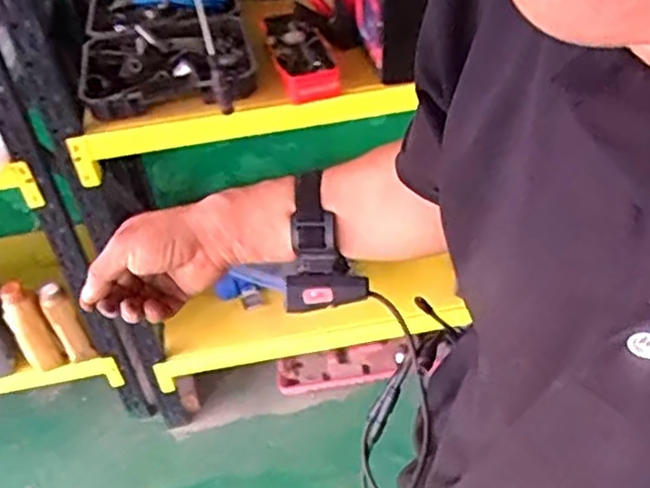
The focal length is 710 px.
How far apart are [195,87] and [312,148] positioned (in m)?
0.814

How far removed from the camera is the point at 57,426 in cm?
167.4

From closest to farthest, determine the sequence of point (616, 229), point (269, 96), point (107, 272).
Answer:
point (616, 229) < point (107, 272) < point (269, 96)

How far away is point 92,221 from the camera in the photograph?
124.8 centimetres

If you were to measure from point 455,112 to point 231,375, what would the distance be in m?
1.447

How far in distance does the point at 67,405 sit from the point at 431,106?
154.5cm

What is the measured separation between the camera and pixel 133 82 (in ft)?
3.852

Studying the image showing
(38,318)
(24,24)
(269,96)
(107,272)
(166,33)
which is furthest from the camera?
(38,318)

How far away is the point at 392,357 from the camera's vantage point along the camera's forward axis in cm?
169.2

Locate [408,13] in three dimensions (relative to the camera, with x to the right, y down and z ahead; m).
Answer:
(0.124, -0.342, 1.051)

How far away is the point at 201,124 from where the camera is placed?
1138 mm

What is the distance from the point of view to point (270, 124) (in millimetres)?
1181

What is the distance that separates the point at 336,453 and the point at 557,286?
1.347 metres

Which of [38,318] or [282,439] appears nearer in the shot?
[38,318]

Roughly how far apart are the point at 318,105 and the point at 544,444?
0.945 m

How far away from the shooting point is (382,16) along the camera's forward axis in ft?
3.533

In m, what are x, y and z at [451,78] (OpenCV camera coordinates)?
(0.067, -0.087, 0.373)

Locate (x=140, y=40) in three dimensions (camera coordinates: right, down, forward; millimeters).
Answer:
(-328, -362, 1261)

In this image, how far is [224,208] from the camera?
0.563 metres

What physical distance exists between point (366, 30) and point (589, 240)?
100.1 cm

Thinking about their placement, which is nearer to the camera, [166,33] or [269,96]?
[269,96]

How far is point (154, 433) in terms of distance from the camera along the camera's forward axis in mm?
1671

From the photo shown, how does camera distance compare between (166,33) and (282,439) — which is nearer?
(166,33)
